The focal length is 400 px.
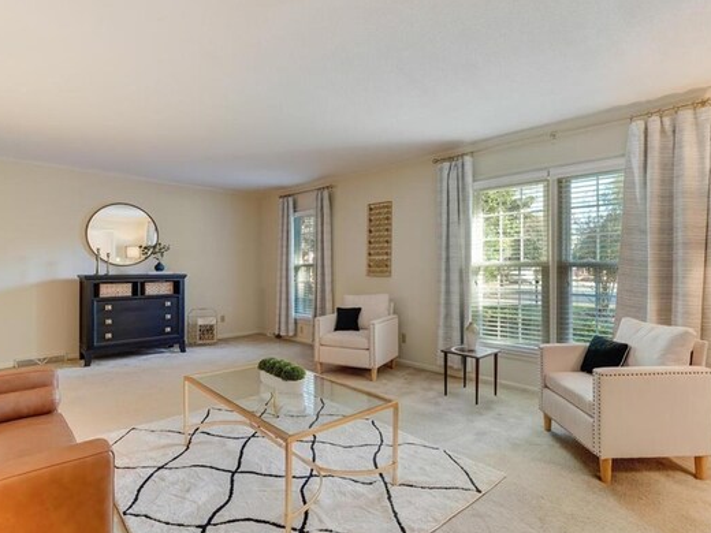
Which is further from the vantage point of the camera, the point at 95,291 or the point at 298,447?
the point at 95,291

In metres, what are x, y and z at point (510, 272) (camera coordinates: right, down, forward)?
(1.48, 0.06, 3.77)

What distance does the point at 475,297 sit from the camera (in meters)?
4.00

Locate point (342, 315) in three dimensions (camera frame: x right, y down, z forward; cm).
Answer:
(-14, 54, 455)

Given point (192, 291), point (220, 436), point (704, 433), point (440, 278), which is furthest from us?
point (192, 291)

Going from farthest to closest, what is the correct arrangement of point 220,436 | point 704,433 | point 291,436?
point 220,436 > point 704,433 > point 291,436

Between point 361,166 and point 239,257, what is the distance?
283cm

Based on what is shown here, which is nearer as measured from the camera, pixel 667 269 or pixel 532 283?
pixel 667 269

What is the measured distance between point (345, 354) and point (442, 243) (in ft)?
4.91

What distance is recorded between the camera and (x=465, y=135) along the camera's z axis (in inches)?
145

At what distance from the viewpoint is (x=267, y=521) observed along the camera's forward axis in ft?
5.84

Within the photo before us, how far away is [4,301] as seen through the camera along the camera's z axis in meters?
4.68

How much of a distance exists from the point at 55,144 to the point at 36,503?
410 cm

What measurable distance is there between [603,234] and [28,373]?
3888 millimetres

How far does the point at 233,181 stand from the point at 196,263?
1.37 meters

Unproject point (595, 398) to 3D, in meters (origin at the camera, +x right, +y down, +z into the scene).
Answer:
(1.26, 0.69, 2.05)

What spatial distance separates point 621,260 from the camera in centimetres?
295

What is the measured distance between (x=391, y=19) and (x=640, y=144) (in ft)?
7.00

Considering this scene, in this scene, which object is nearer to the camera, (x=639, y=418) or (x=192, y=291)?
(x=639, y=418)

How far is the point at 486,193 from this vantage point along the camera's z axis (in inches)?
155

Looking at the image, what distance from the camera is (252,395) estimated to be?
7.54 feet

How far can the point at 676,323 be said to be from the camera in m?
2.64

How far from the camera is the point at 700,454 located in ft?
6.61
